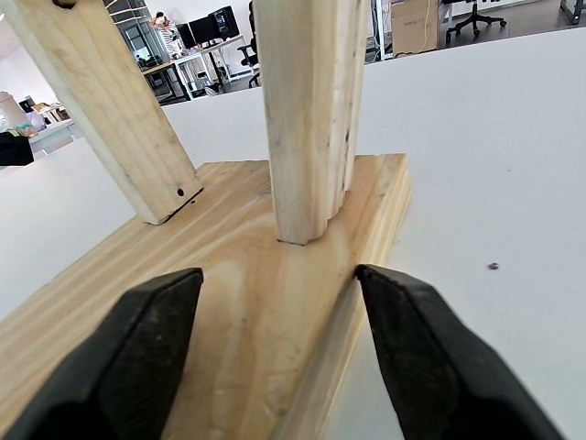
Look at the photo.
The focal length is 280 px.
Tell me the distance between the camera and point (372, 234). [centimeters] Answer in a sentence.
The camera is separated from point (372, 234) by 11.3cm.
Work out how far point (510, 327) is from the camera's viewpoint. [centimeters] Answer in a sentence.
The distance from the camera to point (510, 327) is 10.0cm.
what depth is point (11, 408) at
[centimeters] Answer in a sentence.
Along the camera's viewing axis, point (11, 408) is 10.4cm out.
For point (284, 100) and point (73, 303), which is farther from the camera? Answer in a sentence.
Of point (284, 100) and point (73, 303), the more remote from the camera is point (73, 303).
What's the camera depth reading for point (111, 294)? [centimeters] Answer in a sentence.
Along the camera's viewing axis, point (111, 294) is 13.5cm out.
